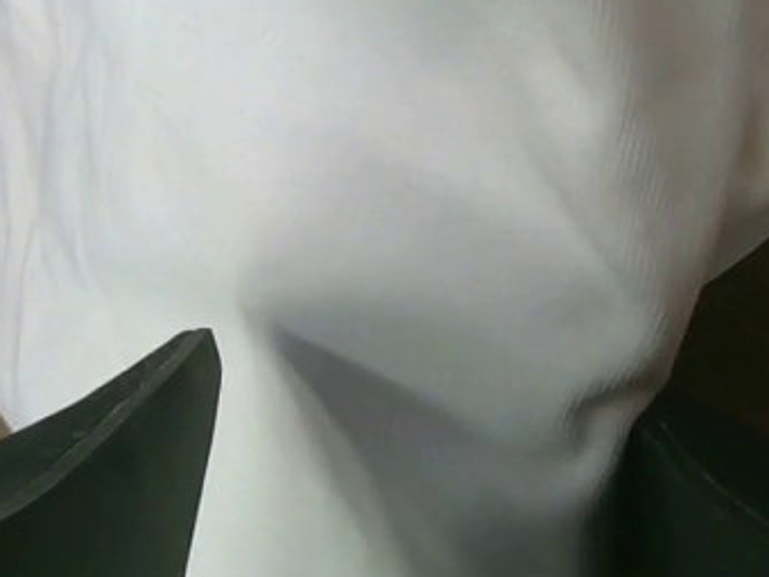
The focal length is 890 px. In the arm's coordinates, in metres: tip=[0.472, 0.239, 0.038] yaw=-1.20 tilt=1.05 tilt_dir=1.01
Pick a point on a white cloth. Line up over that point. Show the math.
White cloth: at (433, 16)
Where the gripper would land: (390, 348)
Gap right in the image ~ 0.026 m
Gap up in the image ~ 0.050 m
Image right, in the arm's axes = (cos(yaw), sin(yaw)) = (cos(-1.20), sin(-1.20)) = (0.362, -0.932)
Image up, in the arm's axes = (-sin(yaw), cos(yaw)) = (0.932, 0.362)
Move = gap right * image right + gap up * image up = 0.026 * (0.362, -0.932) + 0.050 * (0.932, 0.362) = (0.056, -0.006) m
Target = tip + move = (0.472, 0.239) + (0.056, -0.006) = (0.528, 0.233) m
Distance to move = sqrt(0.056**2 + (-0.006)**2) = 0.056 m
Lined up already (within 0.02 m)? 0.056 >= 0.02, so no
